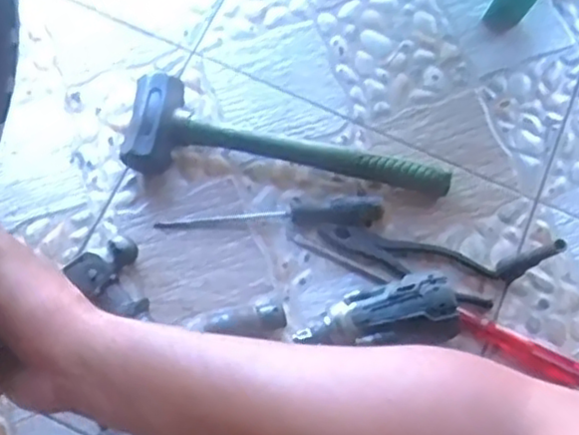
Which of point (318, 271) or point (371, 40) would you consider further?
point (371, 40)

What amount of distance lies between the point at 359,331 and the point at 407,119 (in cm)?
26.8

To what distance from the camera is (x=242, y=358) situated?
1.190 ft

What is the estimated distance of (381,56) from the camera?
30.97 inches

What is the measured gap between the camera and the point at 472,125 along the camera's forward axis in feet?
2.490

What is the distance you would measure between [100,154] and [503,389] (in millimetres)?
508

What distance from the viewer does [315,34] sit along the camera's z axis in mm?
778

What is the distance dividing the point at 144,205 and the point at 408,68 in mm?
327

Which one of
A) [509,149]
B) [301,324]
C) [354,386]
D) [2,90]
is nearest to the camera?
[354,386]

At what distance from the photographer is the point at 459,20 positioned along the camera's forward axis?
0.800 m

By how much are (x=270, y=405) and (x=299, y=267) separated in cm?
35.5

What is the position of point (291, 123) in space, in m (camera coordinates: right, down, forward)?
(0.002, -0.100, 0.741)

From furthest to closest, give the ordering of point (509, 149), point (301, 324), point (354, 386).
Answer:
1. point (509, 149)
2. point (301, 324)
3. point (354, 386)

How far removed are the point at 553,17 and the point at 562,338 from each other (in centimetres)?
37.4

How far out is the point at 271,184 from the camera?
720 mm

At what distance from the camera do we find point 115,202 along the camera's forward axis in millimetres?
702

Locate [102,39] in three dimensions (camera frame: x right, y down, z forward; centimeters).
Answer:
(-21.0, -19.9, 77.4)

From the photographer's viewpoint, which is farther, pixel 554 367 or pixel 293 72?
pixel 293 72

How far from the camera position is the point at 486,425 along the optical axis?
32.2cm

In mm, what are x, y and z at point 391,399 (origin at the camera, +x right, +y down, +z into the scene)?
(49, 88, 337)

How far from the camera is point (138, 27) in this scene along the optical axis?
76.7cm

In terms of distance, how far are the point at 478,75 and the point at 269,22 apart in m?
0.242
